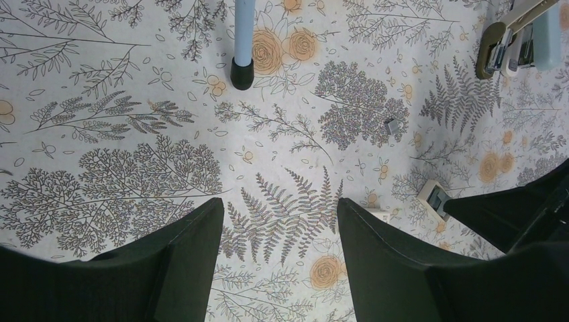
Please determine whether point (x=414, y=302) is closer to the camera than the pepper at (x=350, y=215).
I can't find the pepper in this picture.
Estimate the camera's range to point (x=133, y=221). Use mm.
234 mm.
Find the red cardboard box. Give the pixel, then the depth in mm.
I don't see any red cardboard box in this image.
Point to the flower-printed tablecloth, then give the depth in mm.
(x=135, y=100), 222 mm
